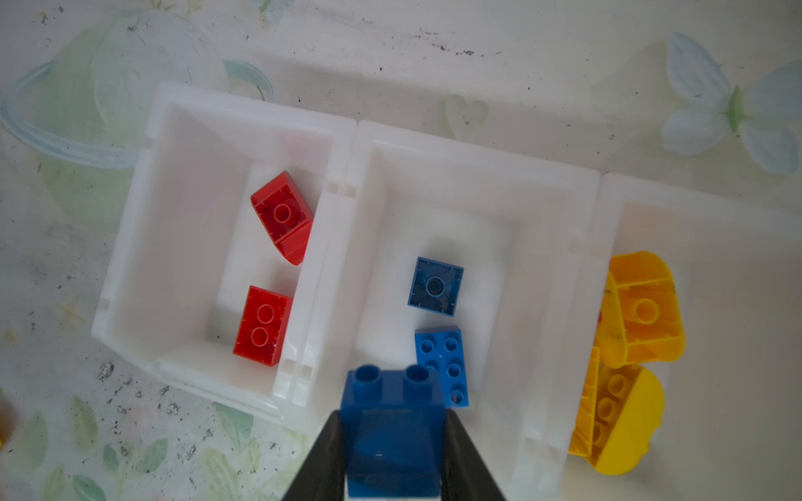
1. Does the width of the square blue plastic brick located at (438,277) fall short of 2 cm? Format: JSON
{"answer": false}
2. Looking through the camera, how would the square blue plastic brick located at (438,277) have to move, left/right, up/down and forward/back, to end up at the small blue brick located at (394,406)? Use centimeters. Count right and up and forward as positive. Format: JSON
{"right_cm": -3.0, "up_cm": -3.0, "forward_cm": -10.7}
